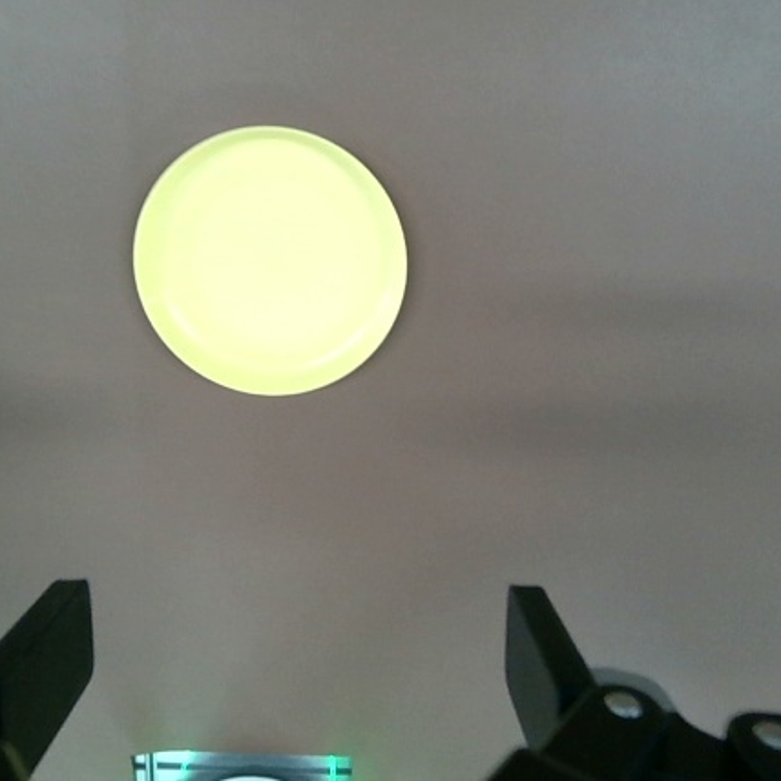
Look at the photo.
Quick one: gripper-relative move to the yellow plate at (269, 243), all three components?
Options: right by 4.4 centimeters, up by 9.2 centimeters, forward by 34.1 centimeters | right by 4.4 centimeters, down by 9.2 centimeters, forward by 34.1 centimeters | left by 4.4 centimeters, up by 9.2 centimeters, forward by 34.1 centimeters | left by 4.4 centimeters, down by 9.2 centimeters, forward by 34.1 centimeters
Answer:
left by 4.4 centimeters, up by 9.2 centimeters, forward by 34.1 centimeters
